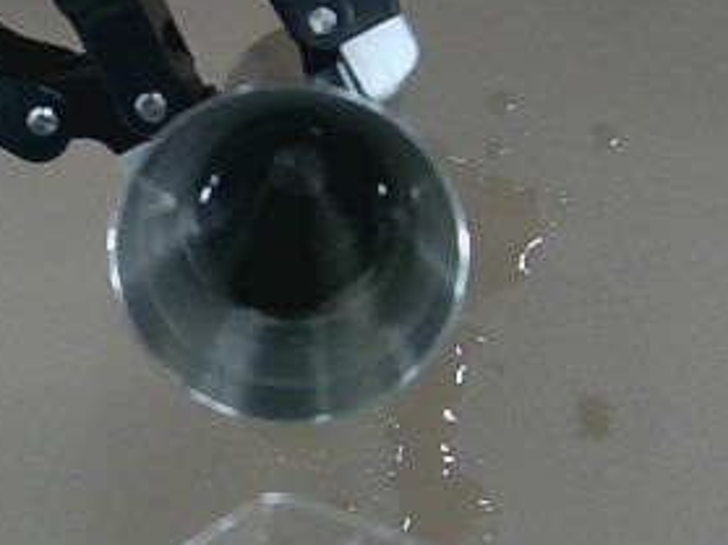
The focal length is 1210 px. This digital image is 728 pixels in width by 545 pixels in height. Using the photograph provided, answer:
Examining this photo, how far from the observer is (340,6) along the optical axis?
19.3 centimetres

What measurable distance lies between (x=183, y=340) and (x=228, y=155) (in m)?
0.030

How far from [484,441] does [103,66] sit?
22.7cm

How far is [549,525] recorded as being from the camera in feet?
1.284

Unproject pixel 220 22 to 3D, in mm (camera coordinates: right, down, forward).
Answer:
(-44, -77, 365)

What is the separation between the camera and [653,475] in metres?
0.388

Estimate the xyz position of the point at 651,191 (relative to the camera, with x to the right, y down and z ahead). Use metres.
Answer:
(0.084, -0.025, 0.373)

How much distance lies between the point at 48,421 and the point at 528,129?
17.8cm

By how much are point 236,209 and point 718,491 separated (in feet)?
0.815

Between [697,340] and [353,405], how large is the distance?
23.7 cm

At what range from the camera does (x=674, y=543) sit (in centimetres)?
39.2

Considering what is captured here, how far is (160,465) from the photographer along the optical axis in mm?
390

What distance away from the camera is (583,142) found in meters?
0.370

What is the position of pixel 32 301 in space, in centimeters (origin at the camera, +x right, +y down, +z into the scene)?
(-10.6, 1.0, 38.1)

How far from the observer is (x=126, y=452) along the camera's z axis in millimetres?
389

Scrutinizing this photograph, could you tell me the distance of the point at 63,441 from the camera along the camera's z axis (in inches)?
15.31

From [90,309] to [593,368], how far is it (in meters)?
0.157

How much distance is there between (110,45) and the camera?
19.1 cm
